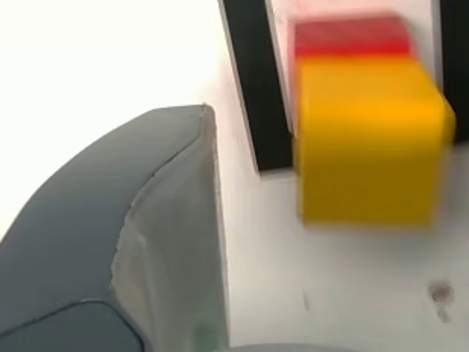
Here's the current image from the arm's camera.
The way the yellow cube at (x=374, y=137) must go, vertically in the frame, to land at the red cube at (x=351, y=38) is up.
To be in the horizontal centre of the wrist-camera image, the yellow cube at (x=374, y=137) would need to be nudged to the left.
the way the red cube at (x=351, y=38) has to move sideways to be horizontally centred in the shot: left.
